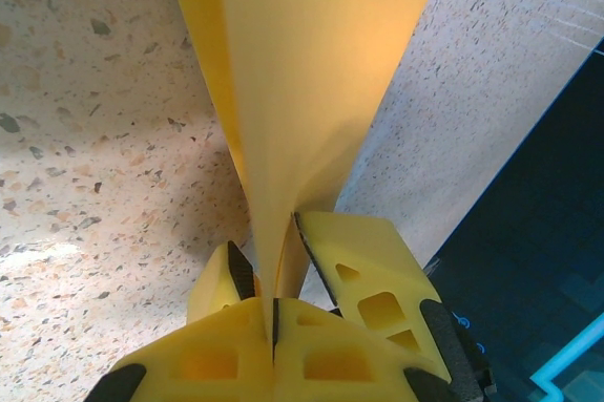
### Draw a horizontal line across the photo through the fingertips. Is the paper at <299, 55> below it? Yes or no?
No.

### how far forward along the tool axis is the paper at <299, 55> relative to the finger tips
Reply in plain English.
The along-axis distance from the fingertips to the paper at <299, 55> works out to 2.9 centimeters.

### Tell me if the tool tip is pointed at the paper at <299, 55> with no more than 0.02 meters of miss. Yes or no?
no

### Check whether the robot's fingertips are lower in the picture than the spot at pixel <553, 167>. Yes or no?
Yes.

